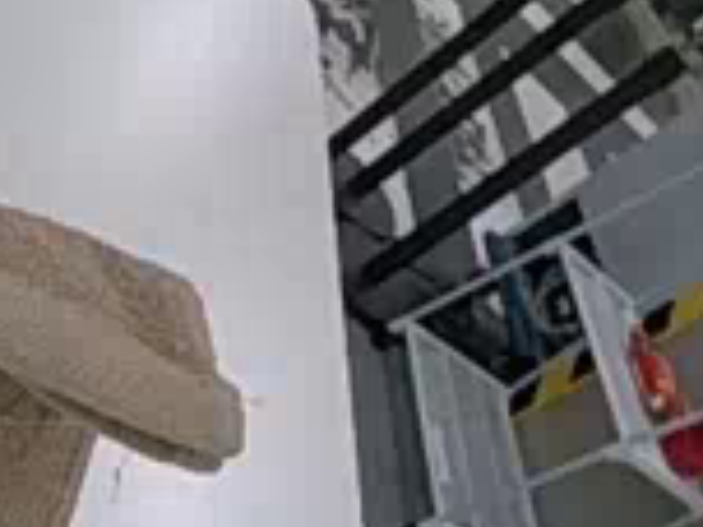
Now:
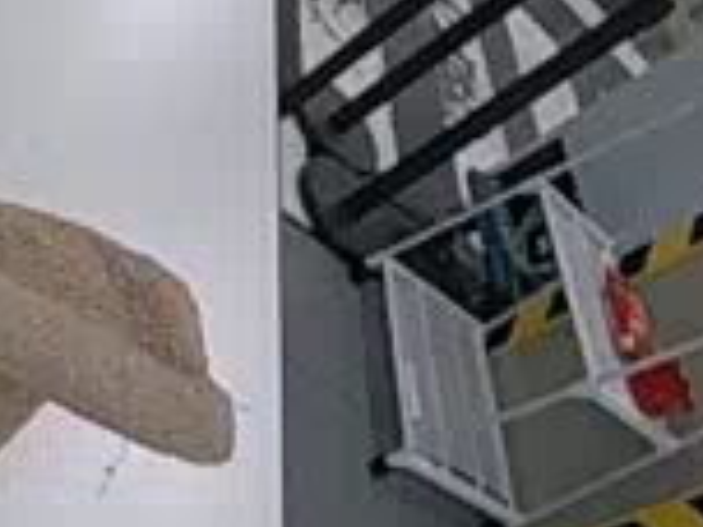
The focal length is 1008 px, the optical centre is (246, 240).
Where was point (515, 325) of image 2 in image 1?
[540, 387]
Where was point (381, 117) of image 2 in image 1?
[396, 183]
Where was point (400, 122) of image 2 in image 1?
[415, 188]
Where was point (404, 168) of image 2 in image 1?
[423, 233]
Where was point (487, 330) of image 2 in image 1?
[512, 393]
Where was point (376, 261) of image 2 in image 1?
[399, 325]
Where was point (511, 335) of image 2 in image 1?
[536, 397]
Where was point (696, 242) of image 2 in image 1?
out of view
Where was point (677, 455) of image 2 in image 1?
out of view
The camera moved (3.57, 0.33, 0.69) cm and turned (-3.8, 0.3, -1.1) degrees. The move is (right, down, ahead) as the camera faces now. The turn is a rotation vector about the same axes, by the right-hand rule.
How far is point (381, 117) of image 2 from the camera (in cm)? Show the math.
Same point in image 1: (396, 183)
Lens distortion: small
With the camera's turn undone = (396, 183) rotated by (3.8, -0.3, 1.1) degrees = (393, 119)
Shift in x = 393 − 381 = 12 px
Pixels from centre = 393 − 246 = 147 px
Depth = (focal length × move right − pixels from centre × move ahead) ÷ shift = (1008 × 3.57 − 147 × 0.69) ÷ 12 = (3598.56 − 101.43) ÷ 12 = 3497.13 ÷ 12 = 291.4 cm
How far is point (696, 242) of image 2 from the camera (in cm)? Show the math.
Same point in image 1: out of view, so can't triangulate
Depth ≈ 223.0 cm
